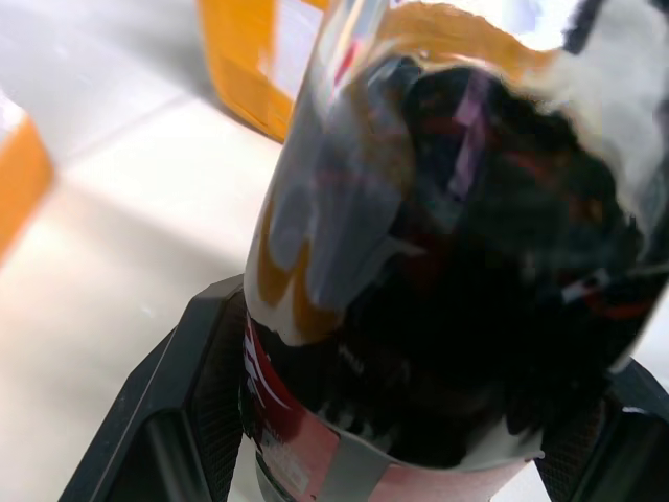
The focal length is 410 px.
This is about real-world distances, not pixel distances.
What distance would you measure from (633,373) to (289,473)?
5.7 centimetres

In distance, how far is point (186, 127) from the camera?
232 millimetres

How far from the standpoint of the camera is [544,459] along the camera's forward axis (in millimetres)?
72

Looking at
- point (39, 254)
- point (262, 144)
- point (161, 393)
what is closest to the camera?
point (161, 393)

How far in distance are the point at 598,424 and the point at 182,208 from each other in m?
0.182

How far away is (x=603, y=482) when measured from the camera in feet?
0.205

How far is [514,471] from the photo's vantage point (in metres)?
0.064

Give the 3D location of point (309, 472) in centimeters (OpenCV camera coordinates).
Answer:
(-0.4, 3.3, 6.2)

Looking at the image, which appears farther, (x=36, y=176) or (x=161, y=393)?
(x=36, y=176)

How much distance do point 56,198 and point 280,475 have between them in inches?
7.18

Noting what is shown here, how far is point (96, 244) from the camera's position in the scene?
0.583 ft

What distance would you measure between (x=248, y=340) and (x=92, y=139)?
0.661 ft

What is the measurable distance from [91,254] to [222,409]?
0.140 meters

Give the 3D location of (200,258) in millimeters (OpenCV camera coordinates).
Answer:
(-58, 2, 181)

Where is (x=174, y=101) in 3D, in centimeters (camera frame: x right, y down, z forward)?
(-9.4, -9.0, 24.2)

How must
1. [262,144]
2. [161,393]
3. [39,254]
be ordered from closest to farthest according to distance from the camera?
[161,393]
[39,254]
[262,144]

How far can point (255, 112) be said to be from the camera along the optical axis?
8.71 inches

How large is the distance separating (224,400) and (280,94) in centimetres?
17.2

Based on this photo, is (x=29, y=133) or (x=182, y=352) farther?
(x=29, y=133)

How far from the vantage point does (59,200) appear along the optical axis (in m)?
0.189

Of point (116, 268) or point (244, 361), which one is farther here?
point (116, 268)

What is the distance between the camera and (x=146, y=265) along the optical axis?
0.175 metres

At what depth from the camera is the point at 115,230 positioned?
0.183m
